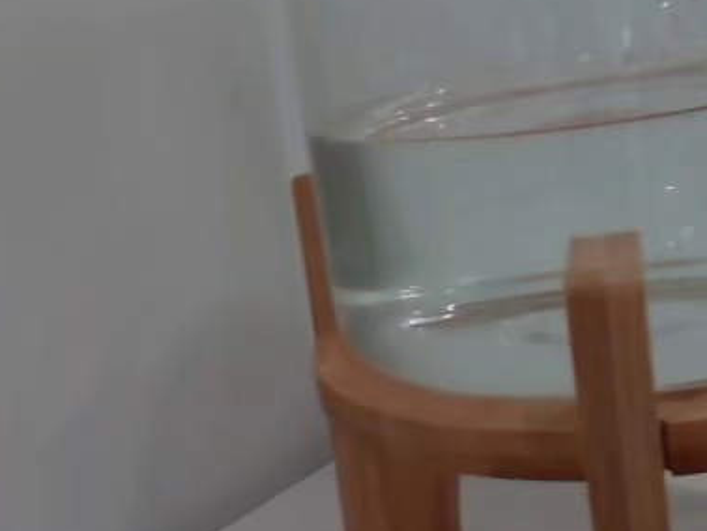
The range from the camera to the point at (x=539, y=146) is 243 mm.
Along the camera's viewing axis, the point at (x=403, y=513) is 373 mm out.
Of the point at (x=614, y=402) and the point at (x=165, y=318), the one in front from the camera's view is the point at (x=614, y=402).
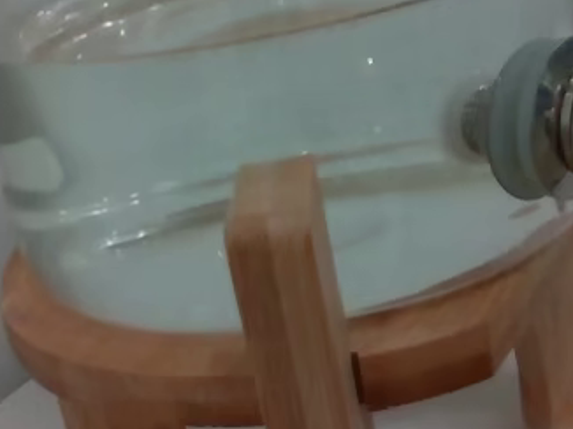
The range from the camera to the point at (x=435, y=69) is 208 mm.
Along the camera's viewing axis, the point at (x=396, y=301) is 216 mm out.
Of the point at (x=275, y=220) and the point at (x=127, y=392), the one in front from the camera's view is the point at (x=275, y=220).
